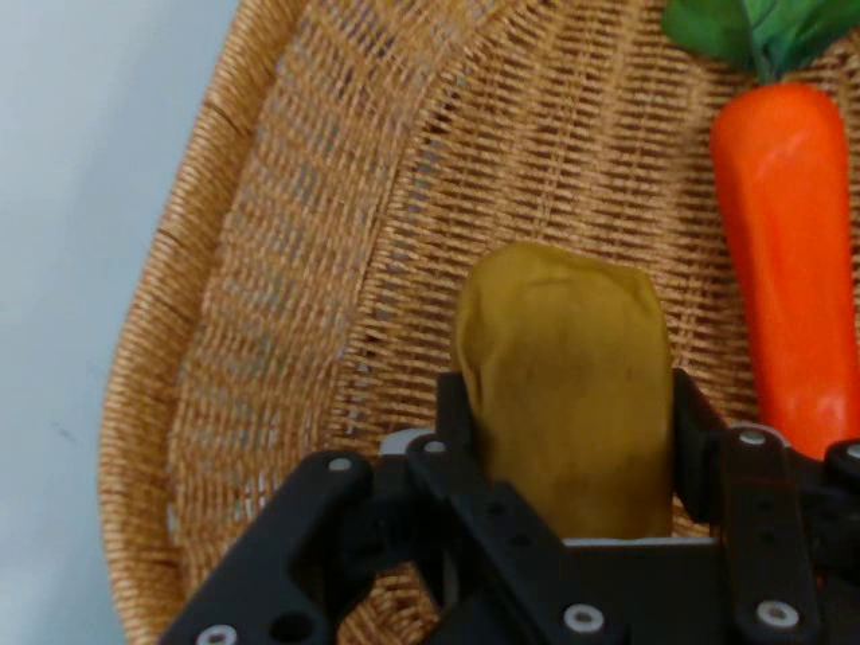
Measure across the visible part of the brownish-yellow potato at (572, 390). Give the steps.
True span: about 4.3 cm
Opposite edges: (468, 390), (672, 390)
Span in the image = 672 - 468 = 204 px
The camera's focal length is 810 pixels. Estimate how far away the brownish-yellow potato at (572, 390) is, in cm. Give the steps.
Distance = focal length * true span / span in the image = 810 * 4.3 / 204 = 17.1 cm
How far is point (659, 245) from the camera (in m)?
0.28
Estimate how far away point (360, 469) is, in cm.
14.1
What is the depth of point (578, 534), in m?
0.17
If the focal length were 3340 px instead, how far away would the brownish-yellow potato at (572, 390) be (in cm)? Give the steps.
Distance = focal length * true span / span in the image = 3340 * 4.3 / 204 = 70.4 cm
